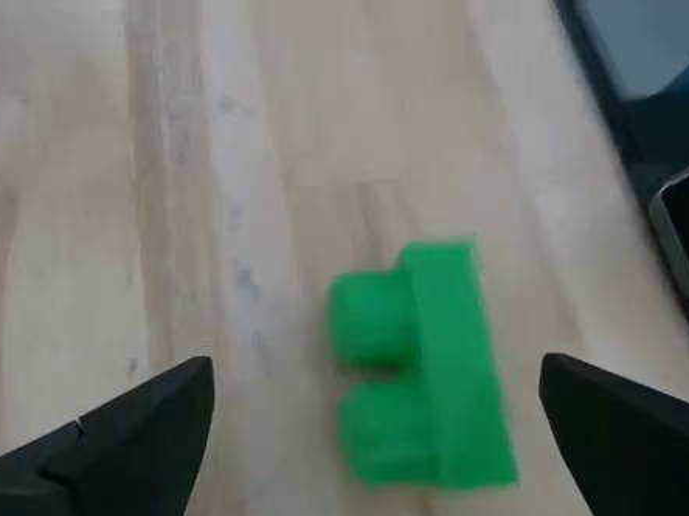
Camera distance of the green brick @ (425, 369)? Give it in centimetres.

approx. 12.3 cm

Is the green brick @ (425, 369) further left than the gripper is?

no

